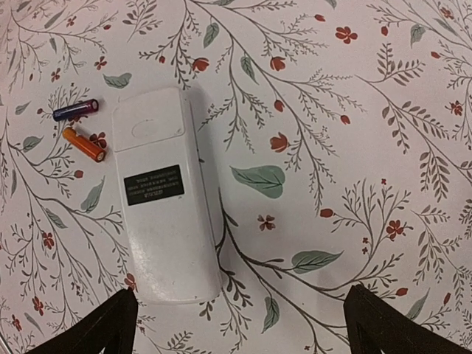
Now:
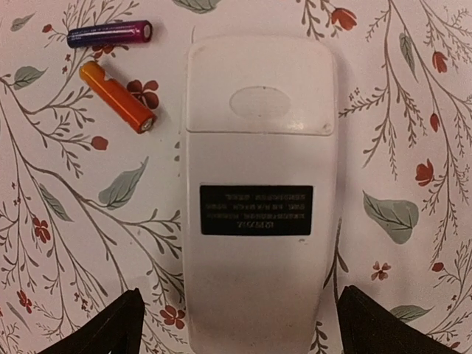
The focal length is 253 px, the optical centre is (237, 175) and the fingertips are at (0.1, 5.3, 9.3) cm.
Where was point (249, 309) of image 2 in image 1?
[162, 252]
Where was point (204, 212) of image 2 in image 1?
[127, 193]
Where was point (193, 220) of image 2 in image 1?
[123, 198]
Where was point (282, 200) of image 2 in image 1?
[164, 176]
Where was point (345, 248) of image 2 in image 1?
[229, 209]
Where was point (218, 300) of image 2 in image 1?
[144, 248]
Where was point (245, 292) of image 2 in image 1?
[157, 239]
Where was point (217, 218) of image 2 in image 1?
[134, 194]
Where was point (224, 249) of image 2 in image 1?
[141, 212]
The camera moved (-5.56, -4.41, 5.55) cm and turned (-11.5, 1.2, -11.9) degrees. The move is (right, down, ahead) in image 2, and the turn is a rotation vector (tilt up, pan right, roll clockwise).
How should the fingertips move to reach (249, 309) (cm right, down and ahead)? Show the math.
Same point in image 1: (162, 252)
Lens distortion: large, but it mostly cancels out here
Without the rotation = (162, 252) rotated by (11.5, -1.2, 11.9) degrees = (150, 183)
Disparity in y = 183 - 309 = -126 px
Pixels from centre = 183 - 175 = 8 px
Depth = (focal length × move down - pixels from centre × move ahead) / disparity = (253 × (-4.41) - 8 × 5.55) / (-126) = (-1115.73 - 44.4) / (-126) = -1160.13 / (-126) = 9.2 cm
Right of the camera ≈ 0.5 cm
Down from the camera ≈ 5.4 cm
From the fingertips = (right, down, depth) - fingertips = (0.5, 5.4, 9.2) - (0.1, 5.3, 9.3) = (0.4, 0.1, -0.1) cm
Between the fingers? yes
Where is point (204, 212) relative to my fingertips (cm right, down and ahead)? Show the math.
Same point in image 1: (127, 193)
Lens distortion: small
Without the rotation = (127, 193) rotated by (11.5, -1.2, 11.9) degrees = (123, 118)
Disparity in y = 118 - 212 = -94 px
Pixels from centre = 118 - 175 = -57 px
Depth = (focal length × move down - pixels from centre × move ahead) / disparity = (253 × (-4.41) - (-57) × 5.55) / (-94) = (-1115.73 - (-316.35)) / (-94) = -799.38 / (-94) = 8.5 cm
Right of the camera = (x - centre x) × depth / focal length = (204 - 237) × 8.5 / 253 = -1.1 cm
Down from the camera = (y - centre y) × depth / focal length = (212 - 175) × 8.5 / 253 = 1.2 cm
From the fingertips = (right, down, depth) - fingertips = (-1.1, 1.2, 8.5) - (0.1, 5.3, 9.3) = (-1.2, -4.1, -0.8) cm
Between the fingers? no
